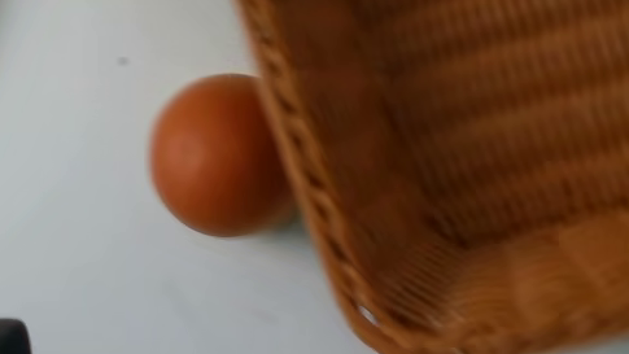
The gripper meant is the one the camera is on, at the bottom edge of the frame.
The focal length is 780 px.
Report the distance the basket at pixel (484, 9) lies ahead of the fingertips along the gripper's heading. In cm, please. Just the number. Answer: 22.1
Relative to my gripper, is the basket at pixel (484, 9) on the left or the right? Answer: right
